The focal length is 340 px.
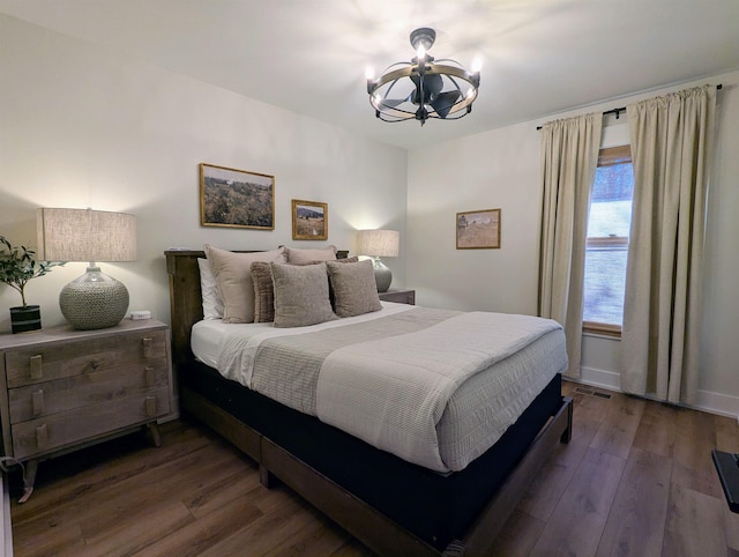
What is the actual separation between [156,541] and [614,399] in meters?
3.20

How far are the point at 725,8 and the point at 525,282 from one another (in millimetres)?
2231

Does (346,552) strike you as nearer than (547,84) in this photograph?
Yes

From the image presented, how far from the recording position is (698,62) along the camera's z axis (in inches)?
92.0

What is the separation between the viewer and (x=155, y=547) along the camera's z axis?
1.38 metres

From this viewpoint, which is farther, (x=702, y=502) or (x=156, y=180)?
(x=156, y=180)

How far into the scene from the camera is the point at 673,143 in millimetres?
2576

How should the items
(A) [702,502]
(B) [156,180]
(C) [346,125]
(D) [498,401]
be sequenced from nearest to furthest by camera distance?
(D) [498,401]
(A) [702,502]
(B) [156,180]
(C) [346,125]

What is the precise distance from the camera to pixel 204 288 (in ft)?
7.91

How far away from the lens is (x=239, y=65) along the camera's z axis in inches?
92.8

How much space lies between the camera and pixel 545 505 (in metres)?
1.61

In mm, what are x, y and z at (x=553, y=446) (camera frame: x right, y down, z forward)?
(1027, 937, 1907)

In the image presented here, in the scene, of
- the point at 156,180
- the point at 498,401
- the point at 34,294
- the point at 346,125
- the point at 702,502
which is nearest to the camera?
the point at 498,401

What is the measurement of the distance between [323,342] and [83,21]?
2229mm

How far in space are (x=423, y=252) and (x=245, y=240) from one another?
2.21 m

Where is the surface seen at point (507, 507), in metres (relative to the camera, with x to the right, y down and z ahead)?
(0.56, 0.93, 1.39)

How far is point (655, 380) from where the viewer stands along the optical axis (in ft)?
9.04

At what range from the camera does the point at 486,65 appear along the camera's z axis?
2.37 metres

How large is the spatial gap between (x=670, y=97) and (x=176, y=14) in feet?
11.2

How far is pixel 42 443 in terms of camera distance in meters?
1.66

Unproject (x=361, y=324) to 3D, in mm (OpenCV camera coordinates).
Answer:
(-47, 284, 2127)

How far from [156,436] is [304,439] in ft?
3.97

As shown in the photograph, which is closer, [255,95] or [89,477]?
[89,477]
